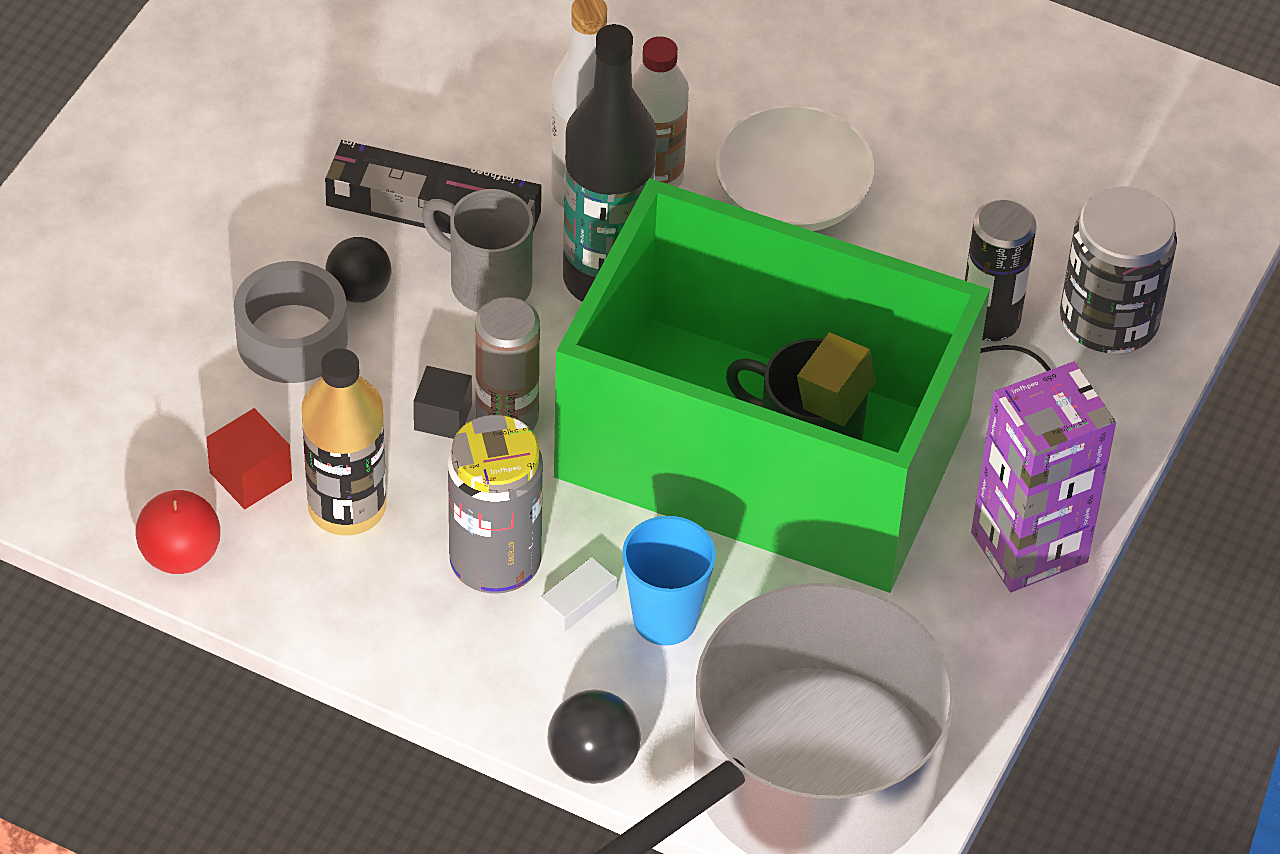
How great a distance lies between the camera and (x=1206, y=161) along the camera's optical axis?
3.59 meters

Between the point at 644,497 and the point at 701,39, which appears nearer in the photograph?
the point at 644,497

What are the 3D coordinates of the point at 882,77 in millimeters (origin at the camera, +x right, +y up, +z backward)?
(220, 317, -3643)

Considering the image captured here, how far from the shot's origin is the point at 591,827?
4.14 metres

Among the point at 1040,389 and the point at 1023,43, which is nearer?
the point at 1040,389

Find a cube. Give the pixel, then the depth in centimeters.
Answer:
[442,402], 335.2 centimeters

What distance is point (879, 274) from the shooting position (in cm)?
329.6

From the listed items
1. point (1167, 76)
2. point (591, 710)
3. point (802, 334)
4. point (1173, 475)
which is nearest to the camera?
point (591, 710)

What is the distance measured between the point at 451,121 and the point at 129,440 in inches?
17.61

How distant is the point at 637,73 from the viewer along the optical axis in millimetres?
3460

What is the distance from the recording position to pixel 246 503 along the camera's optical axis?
332.4cm

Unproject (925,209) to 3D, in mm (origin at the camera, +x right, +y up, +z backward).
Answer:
(252, 192, -3548)

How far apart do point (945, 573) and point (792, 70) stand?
56.8 centimetres

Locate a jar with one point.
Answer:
(1118, 270)

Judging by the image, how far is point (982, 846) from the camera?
4.14 meters

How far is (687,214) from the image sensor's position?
10.937 feet

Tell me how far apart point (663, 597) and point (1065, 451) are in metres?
0.34

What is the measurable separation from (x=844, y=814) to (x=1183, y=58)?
37.04 inches

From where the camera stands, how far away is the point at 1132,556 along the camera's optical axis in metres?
4.37
